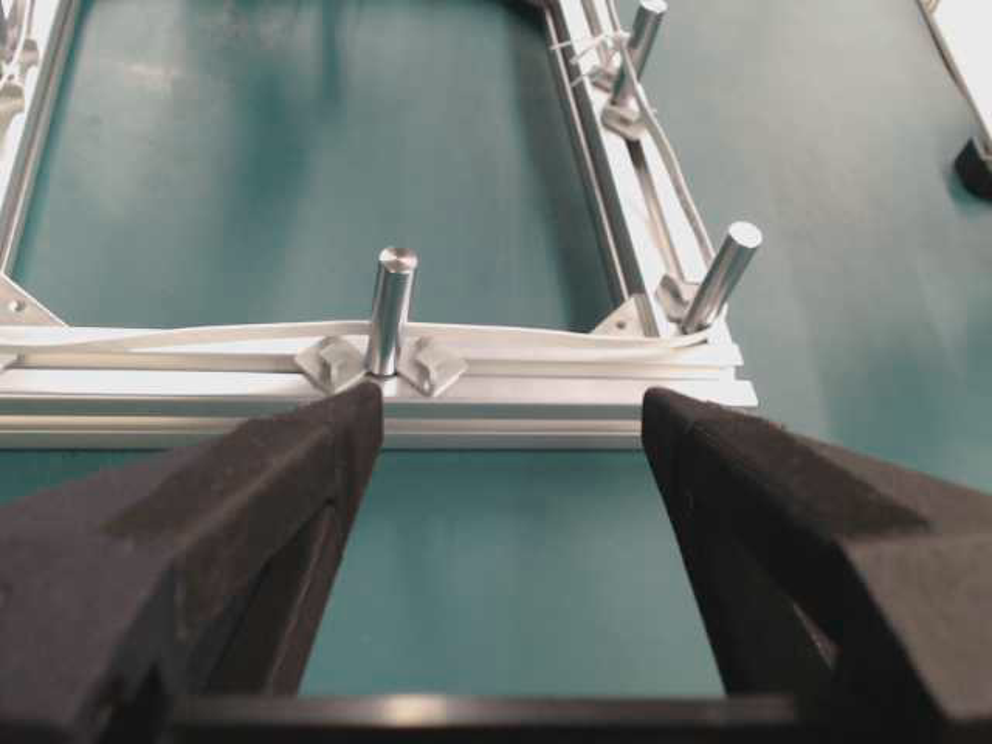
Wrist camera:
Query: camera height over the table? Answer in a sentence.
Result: It's 11.6 in up.
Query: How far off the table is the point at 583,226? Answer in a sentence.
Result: It's 0.0 in up.
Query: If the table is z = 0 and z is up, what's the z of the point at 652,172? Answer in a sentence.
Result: It's 1.2 in up.
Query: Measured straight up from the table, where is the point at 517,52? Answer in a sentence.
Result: Its height is 0.0 in.
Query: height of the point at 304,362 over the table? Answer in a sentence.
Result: It's 1.2 in up.
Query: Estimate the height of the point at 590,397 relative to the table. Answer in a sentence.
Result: Its height is 1.0 in.
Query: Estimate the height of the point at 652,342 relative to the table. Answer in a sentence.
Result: It's 1.3 in up.
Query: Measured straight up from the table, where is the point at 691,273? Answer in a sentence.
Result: Its height is 1.2 in.
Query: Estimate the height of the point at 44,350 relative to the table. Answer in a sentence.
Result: It's 1.1 in up.
